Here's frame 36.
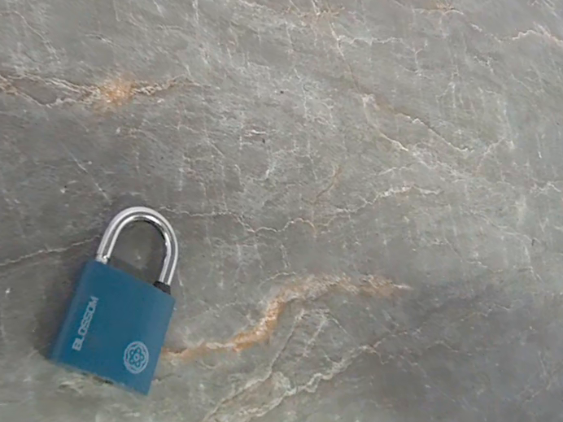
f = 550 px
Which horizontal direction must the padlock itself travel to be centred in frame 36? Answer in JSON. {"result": "right"}
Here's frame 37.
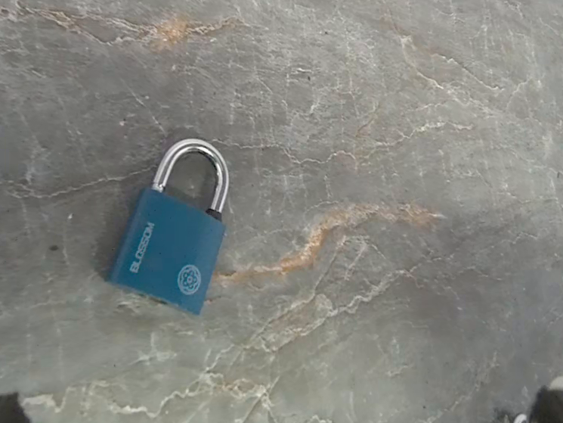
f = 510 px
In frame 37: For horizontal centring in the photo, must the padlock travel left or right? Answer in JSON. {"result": "right"}
